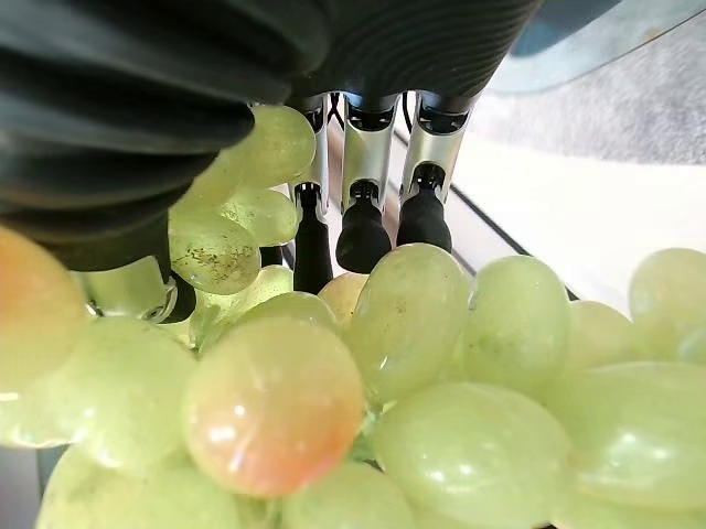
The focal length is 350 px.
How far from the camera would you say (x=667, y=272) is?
8.8 cm

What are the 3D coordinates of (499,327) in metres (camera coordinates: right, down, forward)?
(0.033, 0.009, 0.071)

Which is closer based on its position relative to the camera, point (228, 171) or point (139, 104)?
point (139, 104)

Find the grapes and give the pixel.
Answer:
(439,359)

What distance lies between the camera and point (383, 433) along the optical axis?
6.2 cm

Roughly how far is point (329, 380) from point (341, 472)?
0.014 metres

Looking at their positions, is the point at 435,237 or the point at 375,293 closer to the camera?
the point at 375,293

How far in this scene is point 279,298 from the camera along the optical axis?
79 mm

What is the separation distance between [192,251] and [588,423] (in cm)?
7.7

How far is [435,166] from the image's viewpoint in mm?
145

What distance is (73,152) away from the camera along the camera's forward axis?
0.039 m

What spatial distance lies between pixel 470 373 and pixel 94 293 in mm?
67

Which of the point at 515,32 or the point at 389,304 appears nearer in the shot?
the point at 389,304

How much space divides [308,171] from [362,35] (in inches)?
2.69

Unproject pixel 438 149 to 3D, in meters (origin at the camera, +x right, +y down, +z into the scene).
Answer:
(0.040, -0.052, 0.137)

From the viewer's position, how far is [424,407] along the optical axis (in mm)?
61

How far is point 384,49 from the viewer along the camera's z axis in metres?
0.056

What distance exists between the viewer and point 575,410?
0.065m
